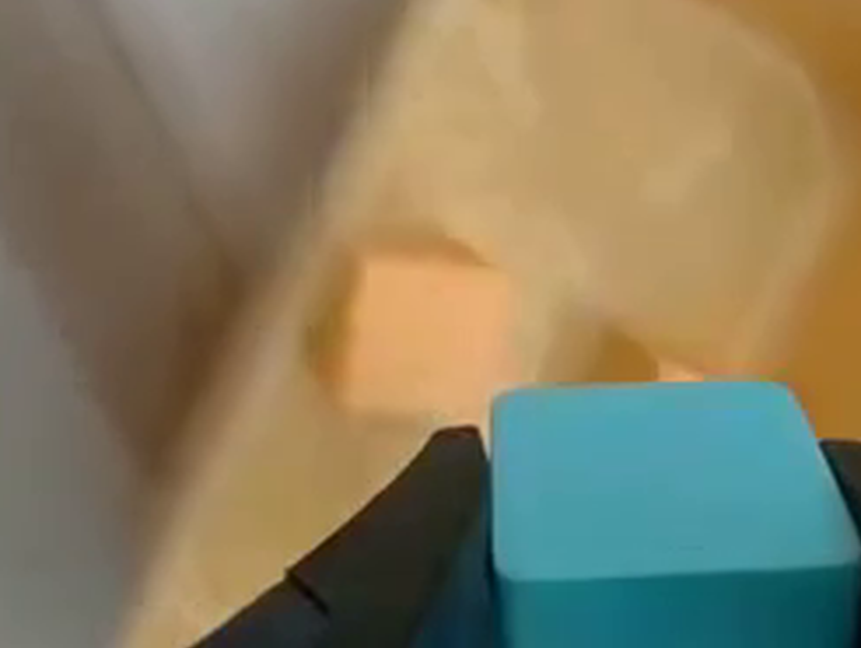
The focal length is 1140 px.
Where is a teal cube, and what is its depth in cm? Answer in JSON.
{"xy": [673, 597], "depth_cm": 8.6}
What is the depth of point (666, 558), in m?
0.09
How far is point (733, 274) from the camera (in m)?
0.27
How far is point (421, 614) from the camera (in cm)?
7.1
